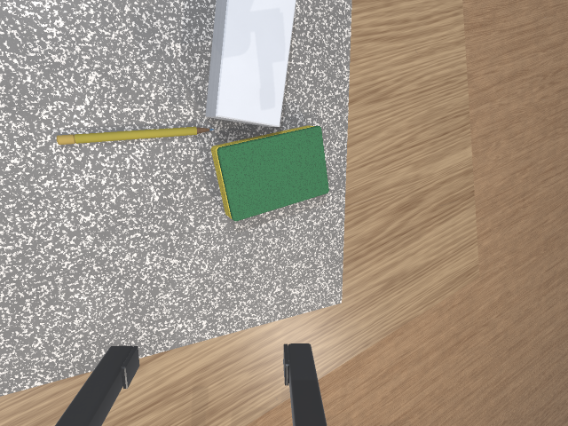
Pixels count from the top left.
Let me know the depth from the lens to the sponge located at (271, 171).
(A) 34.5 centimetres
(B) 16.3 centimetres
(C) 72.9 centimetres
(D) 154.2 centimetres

(A) 34.5 centimetres

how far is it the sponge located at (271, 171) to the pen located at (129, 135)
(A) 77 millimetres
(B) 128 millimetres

(B) 128 millimetres

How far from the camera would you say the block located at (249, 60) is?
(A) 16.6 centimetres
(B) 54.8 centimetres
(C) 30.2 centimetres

(C) 30.2 centimetres

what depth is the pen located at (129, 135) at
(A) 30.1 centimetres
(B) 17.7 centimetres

(A) 30.1 centimetres

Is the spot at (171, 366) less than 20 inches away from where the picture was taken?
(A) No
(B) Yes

(B) Yes

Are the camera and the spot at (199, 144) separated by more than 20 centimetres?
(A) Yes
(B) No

(A) Yes

